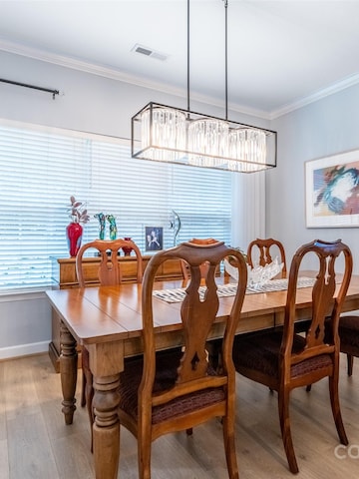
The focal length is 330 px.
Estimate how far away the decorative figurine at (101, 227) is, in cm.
322.1
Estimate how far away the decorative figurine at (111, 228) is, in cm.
322.7
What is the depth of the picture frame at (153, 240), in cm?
365.4
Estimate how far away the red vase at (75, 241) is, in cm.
302.1
